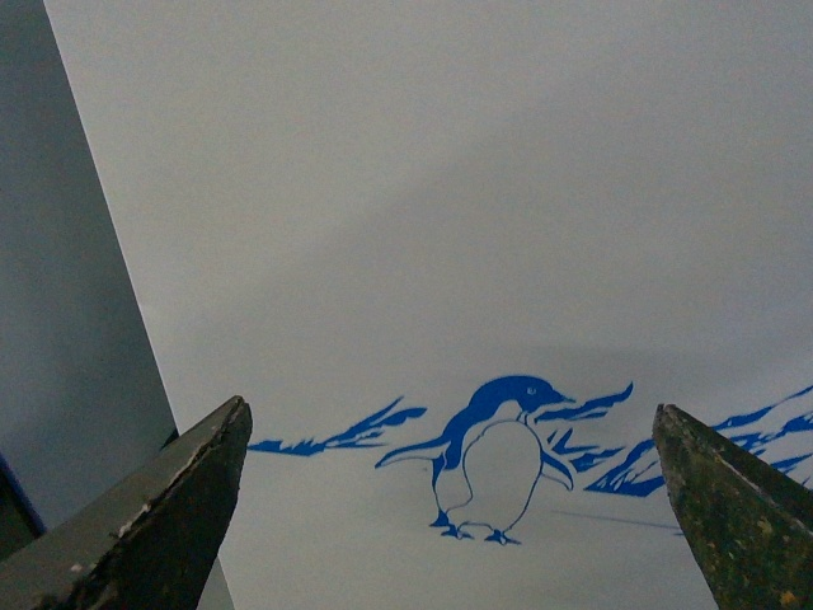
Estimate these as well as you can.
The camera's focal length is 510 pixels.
So is the fridge seen at [446, 192] closer to the fingertips, or the blue penguin seen at [497, 458]?
1: the blue penguin 2: the fridge
Answer:
2
